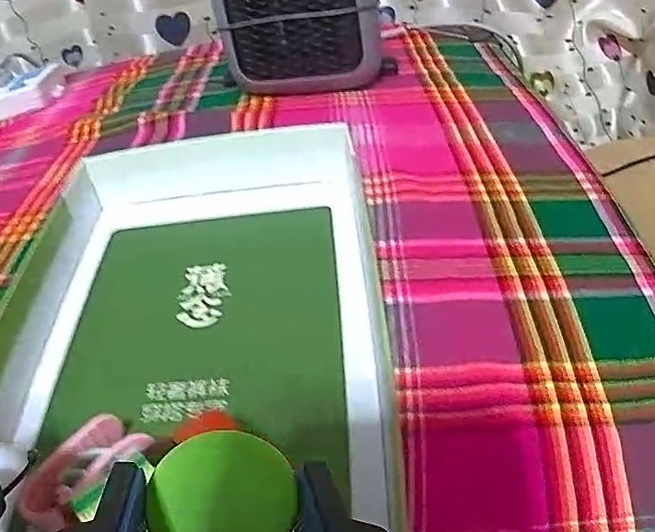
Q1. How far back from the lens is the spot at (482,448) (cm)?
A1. 17.5 centimetres.

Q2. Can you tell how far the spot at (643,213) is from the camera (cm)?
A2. 52.4 centimetres.

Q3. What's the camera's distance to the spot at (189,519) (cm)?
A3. 10.3 centimetres.

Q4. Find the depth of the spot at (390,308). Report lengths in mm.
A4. 230 millimetres.

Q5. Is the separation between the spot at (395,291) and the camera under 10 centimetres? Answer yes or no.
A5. No.

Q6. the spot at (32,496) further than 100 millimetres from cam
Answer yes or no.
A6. Yes.

